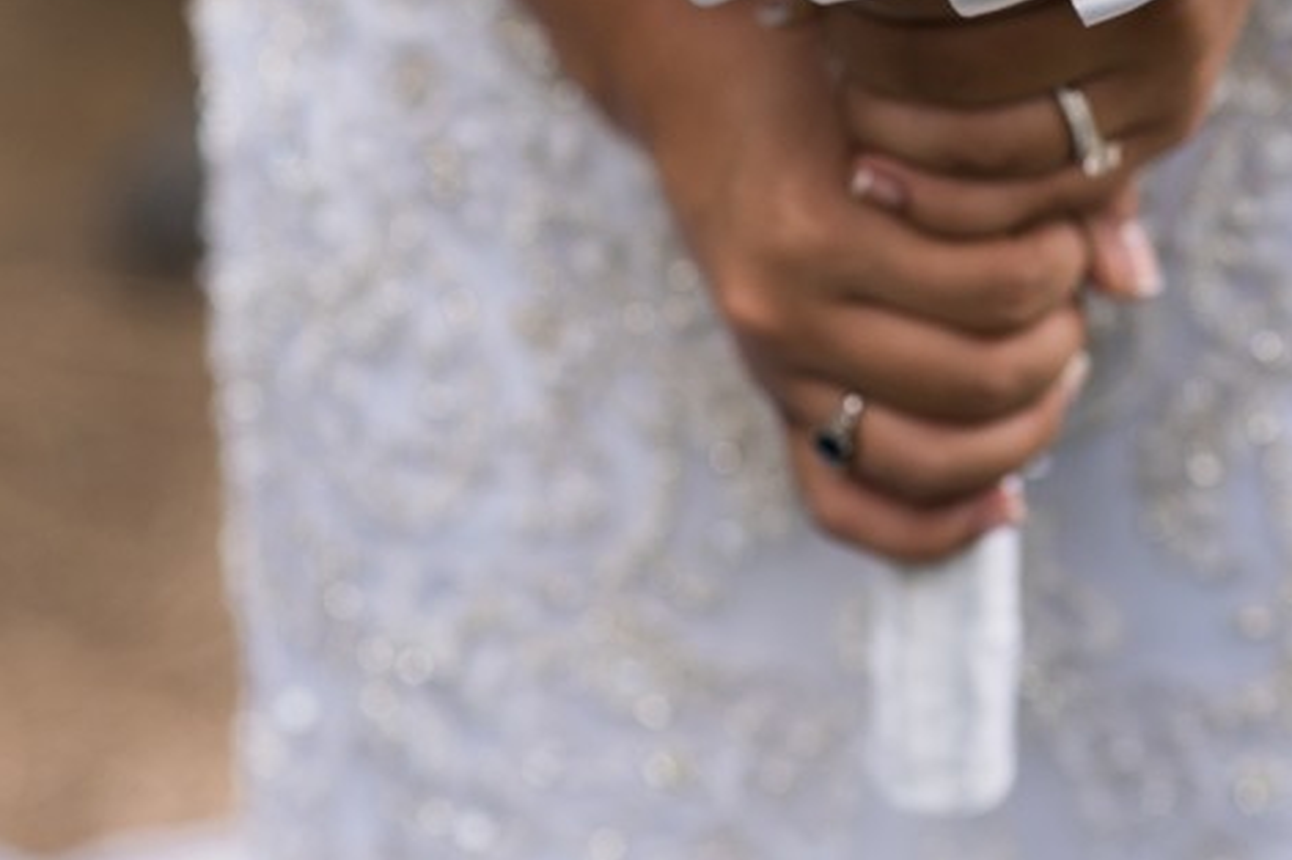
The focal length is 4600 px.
Operator: Work out how much farther the spot at pixel column 1230, row 322 lies from the camera than the spot at pixel column 1032, row 350 does.
Robot: 165 mm.
Operator: Depth to the bouquet handle seen at column 947, row 677, please.
Robot: 1006 mm.
Operator: what is distance of the spot at pixel column 721, row 583 to the camera
Robot: 1153 mm.
